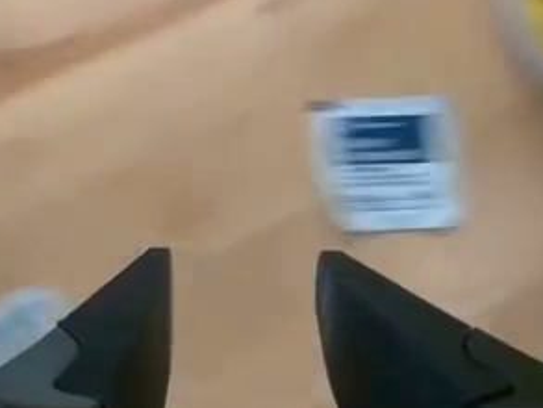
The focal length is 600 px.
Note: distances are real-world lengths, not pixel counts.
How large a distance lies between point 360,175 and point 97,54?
110mm

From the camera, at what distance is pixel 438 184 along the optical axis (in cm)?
23.3

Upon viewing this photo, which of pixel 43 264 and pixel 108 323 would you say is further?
pixel 43 264

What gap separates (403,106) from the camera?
9.28 inches

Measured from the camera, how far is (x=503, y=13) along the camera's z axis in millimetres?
246

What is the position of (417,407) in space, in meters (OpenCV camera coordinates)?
(0.017, 0.023, 0.073)

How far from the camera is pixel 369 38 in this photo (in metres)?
0.24

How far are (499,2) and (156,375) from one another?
219 millimetres

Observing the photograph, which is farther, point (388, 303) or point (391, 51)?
point (391, 51)

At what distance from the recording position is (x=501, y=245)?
0.764 feet

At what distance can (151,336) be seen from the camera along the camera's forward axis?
0.256 ft

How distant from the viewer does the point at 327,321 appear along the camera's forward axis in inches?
3.97

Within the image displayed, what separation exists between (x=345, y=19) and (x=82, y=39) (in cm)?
10.3

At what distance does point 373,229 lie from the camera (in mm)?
228

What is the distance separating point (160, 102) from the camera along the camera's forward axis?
0.22 meters

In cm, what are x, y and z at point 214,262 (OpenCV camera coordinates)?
(-2.2, 2.1, 21.9)

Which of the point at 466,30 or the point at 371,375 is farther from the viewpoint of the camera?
the point at 466,30

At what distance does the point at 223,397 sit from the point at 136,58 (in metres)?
0.13

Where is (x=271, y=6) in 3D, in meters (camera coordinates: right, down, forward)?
(-0.001, -0.078, 0.235)

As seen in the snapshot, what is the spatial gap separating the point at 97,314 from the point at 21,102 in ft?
0.55

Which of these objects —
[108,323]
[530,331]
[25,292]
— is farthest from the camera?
[530,331]

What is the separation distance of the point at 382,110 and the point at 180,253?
0.09 meters

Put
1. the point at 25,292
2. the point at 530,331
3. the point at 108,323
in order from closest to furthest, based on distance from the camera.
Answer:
the point at 108,323
the point at 25,292
the point at 530,331
